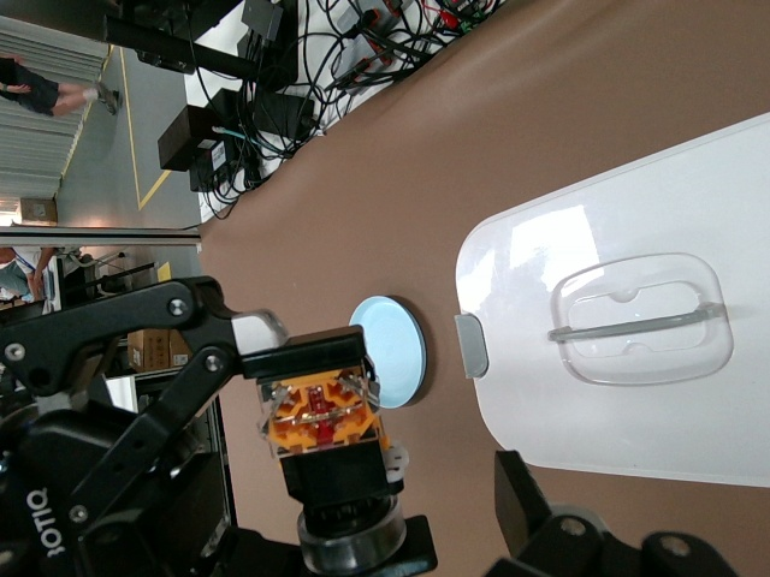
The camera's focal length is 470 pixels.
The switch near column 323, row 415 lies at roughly 201 millimeters from the camera.
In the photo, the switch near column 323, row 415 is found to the left of the gripper.
